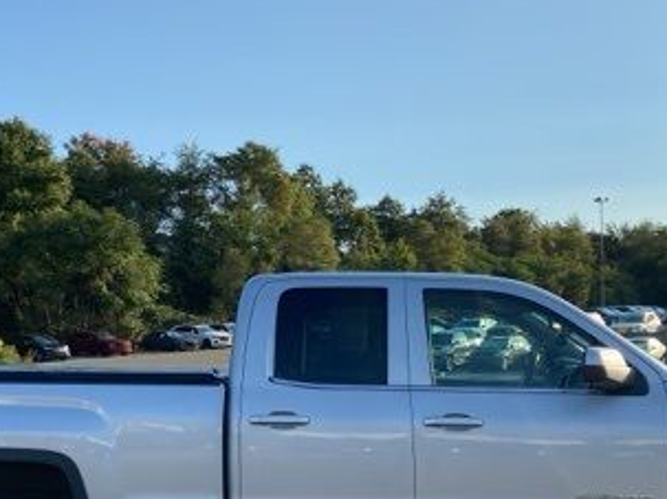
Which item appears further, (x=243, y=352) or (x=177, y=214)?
(x=177, y=214)

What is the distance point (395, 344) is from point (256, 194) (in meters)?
65.6

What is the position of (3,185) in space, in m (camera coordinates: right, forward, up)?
(-17.83, 60.74, 3.38)

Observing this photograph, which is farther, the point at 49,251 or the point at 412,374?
the point at 49,251

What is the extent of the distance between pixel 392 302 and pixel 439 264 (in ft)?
240

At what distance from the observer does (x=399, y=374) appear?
5.27 metres

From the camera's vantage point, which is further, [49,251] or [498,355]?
[49,251]

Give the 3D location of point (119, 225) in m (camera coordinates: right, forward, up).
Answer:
(-10.96, 57.37, 1.19)

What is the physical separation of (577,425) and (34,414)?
8.50 ft

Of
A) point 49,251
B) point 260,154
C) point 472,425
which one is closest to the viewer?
point 472,425

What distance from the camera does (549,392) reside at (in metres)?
5.18

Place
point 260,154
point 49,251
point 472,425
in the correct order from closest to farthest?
point 472,425
point 49,251
point 260,154

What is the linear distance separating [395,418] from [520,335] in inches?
30.6

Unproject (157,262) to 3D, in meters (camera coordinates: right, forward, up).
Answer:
(-9.56, 60.38, -0.77)

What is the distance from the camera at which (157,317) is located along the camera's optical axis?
61827 mm

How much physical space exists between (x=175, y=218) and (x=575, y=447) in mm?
67991

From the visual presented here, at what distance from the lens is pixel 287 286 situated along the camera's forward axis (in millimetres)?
5540

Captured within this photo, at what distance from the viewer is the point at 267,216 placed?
69.7 meters

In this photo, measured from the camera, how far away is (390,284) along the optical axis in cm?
549

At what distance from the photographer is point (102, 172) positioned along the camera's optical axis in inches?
2829

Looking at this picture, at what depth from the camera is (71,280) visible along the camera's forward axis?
57007mm

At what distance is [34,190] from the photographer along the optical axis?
61.4 meters

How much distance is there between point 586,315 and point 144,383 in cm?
221
